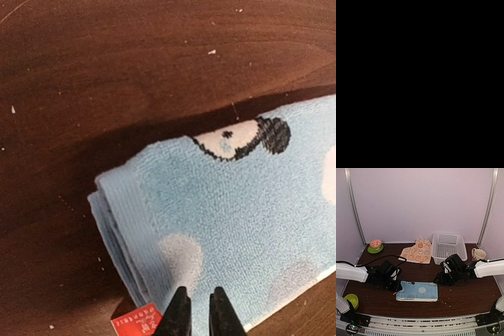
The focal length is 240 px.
Lining the jaws up with the red label at (136, 324) requires a translation of 3 centimeters left and 3 centimeters down.
